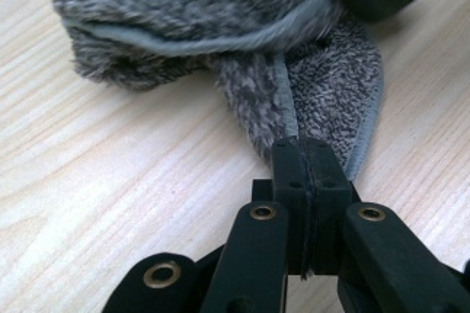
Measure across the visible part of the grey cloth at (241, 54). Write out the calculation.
Actual size: about 10.3 cm
Endpoints: (58, 12), (381, 86)
Size in the image = sqrt((381 - 58)^2 + (86 - 12)^2) = 331 px
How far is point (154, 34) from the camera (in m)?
0.091
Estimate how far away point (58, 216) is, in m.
0.114
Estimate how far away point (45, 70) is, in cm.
14.5
